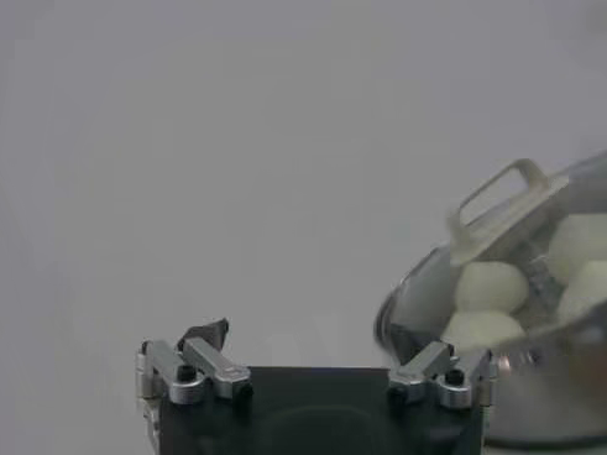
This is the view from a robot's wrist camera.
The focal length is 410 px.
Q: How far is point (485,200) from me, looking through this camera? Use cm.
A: 66.0cm
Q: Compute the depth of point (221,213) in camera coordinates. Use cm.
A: 66.0cm
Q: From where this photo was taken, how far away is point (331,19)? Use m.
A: 0.658m
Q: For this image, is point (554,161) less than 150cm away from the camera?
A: yes
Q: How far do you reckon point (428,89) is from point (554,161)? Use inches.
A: 9.1in
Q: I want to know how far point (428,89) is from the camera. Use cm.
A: 65.6cm
